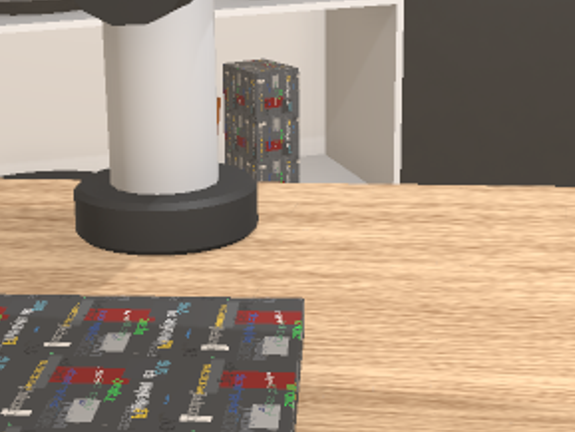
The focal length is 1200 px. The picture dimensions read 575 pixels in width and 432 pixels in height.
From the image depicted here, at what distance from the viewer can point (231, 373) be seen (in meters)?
0.540

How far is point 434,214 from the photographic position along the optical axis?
859 mm

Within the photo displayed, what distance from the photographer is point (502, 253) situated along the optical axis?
772mm

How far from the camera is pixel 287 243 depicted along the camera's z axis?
796 millimetres

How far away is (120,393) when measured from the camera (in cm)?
51.9
